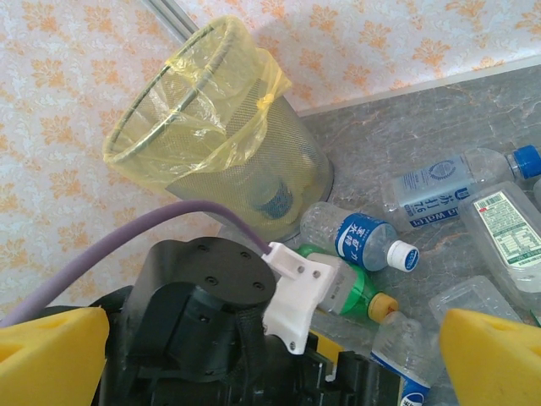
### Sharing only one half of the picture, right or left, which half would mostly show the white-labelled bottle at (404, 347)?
Right.

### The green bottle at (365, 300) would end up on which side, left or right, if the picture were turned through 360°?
Right.

